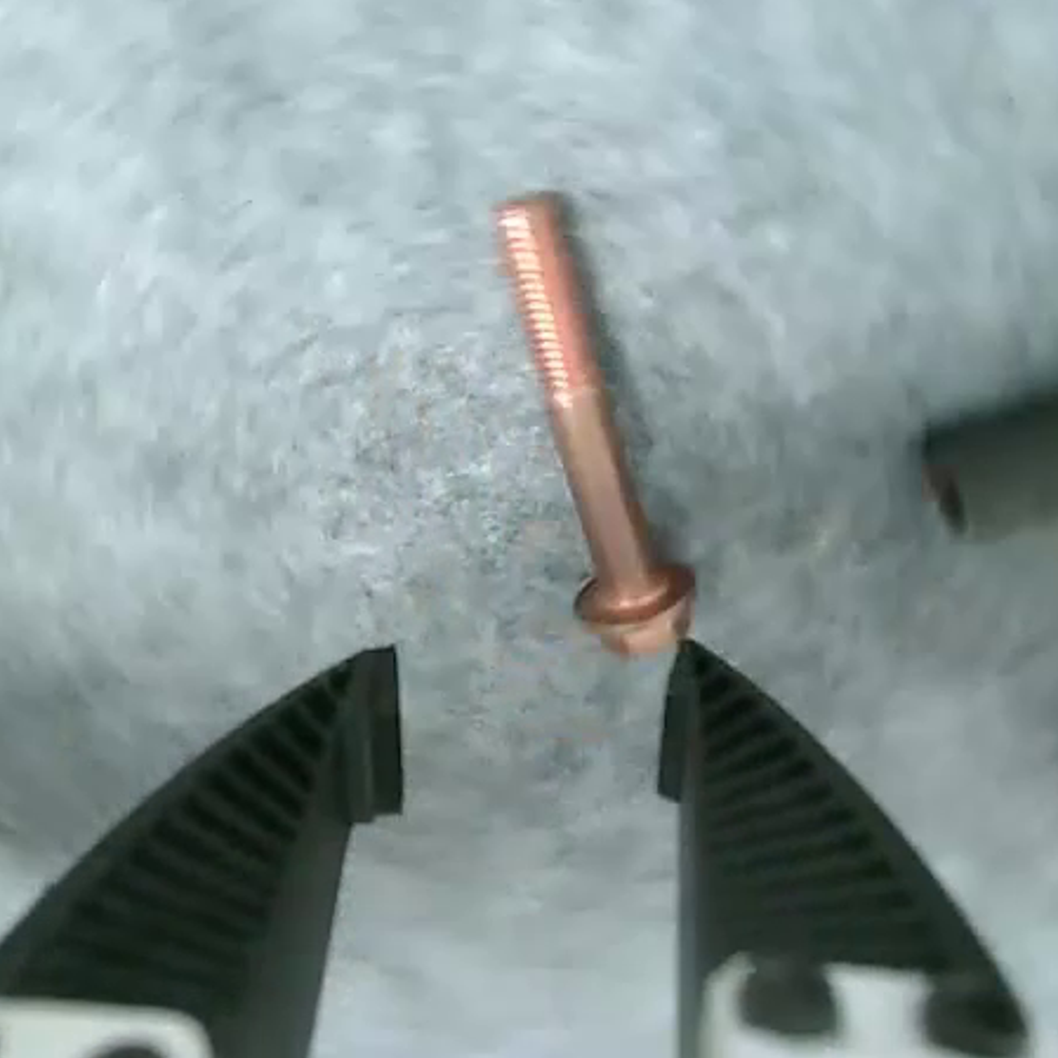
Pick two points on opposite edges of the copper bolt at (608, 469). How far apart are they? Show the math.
Physical size: about 7.5 cm
Edges: (552, 196), (645, 650)
Size in the image = sqrt((645 - 552)^2 + (650 - 196)^2) = 463 px
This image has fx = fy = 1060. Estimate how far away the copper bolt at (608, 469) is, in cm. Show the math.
Depth = focal length * physical size / size in the image = 1060 * 7.5 / 463 = 17.2 cm
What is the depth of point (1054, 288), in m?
0.157
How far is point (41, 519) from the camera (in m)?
0.190
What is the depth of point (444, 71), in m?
0.151
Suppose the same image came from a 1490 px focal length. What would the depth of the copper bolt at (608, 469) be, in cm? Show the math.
Depth = focal length * physical size / size in the image = 1490 * 7.5 / 463 = 24.1 cm
